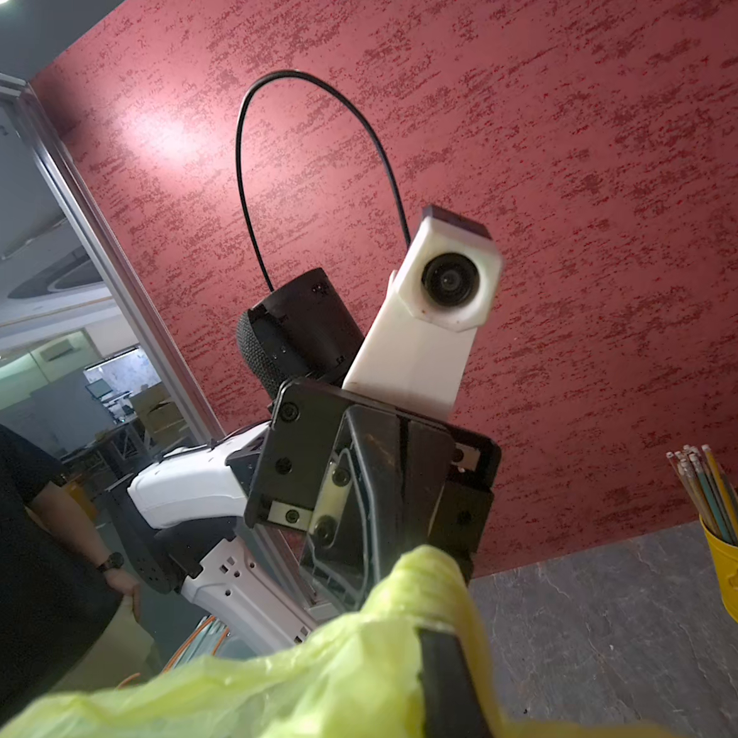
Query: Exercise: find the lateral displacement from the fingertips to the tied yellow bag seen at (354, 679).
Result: 0.9 cm to the left, more or less.
